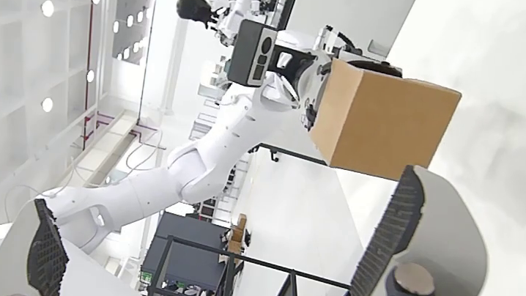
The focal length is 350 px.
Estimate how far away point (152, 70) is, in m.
6.193
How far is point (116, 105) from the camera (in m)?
6.300
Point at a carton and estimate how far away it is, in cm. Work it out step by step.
Pixel: (385, 126)
Endpoints: (369, 175), (394, 78)
Size in the image = √((394 - 369)² + (175 - 78)²) = 100 px
True size ≈ 7.9 cm
Distance from the camera = focal length · true size / size in the image = 350 · 7.9 / 100 = 27.6 cm
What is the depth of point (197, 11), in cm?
230.3
